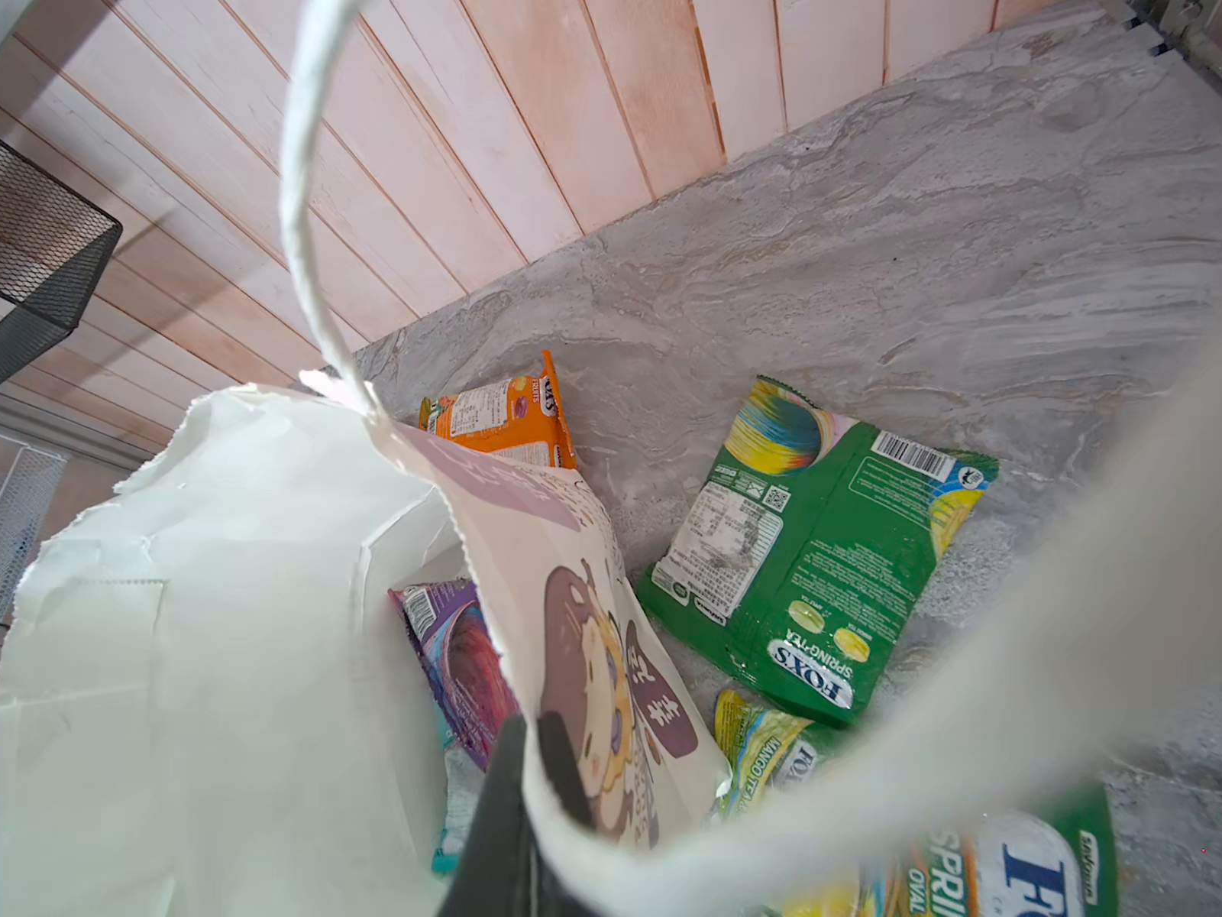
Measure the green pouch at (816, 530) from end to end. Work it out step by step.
Physical size ≈ 15.8 cm
Opposite edges: (734, 676), (875, 427)
Apparent size = √((875 − 734)² + (676 − 427)²) = 286 px
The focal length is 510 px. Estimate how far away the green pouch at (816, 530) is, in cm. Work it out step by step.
Distance = focal length × physical size ÷ apparent size = 510 × 15.8 ÷ 286 = 28.2 cm
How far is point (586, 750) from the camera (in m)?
0.099
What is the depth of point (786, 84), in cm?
39.8
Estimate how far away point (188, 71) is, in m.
0.396
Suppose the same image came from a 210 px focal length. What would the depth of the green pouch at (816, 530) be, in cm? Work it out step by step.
Distance = focal length × physical size ÷ apparent size = 210 × 15.8 ÷ 286 = 11.6 cm
